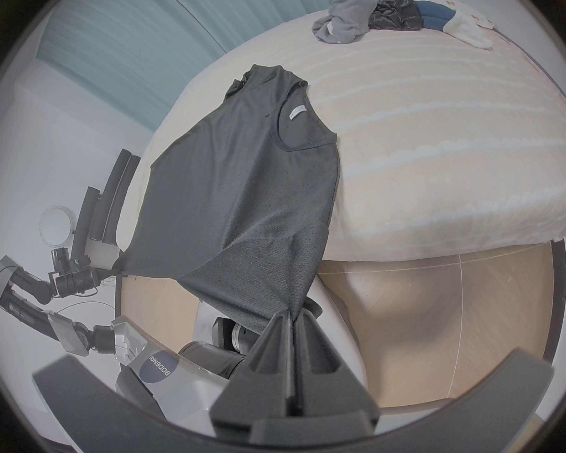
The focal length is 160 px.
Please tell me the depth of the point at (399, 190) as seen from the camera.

The depth is 14.3cm.

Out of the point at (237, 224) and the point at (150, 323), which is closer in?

Going with the point at (237, 224).

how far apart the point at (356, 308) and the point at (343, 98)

Close to 56.6cm.

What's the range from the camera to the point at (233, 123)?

Approximately 31.2cm.

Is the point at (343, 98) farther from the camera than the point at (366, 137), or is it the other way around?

It's the point at (343, 98).

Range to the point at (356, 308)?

Roughly 47.8cm from the viewpoint.

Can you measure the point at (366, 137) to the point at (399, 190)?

Close to 8.1cm.

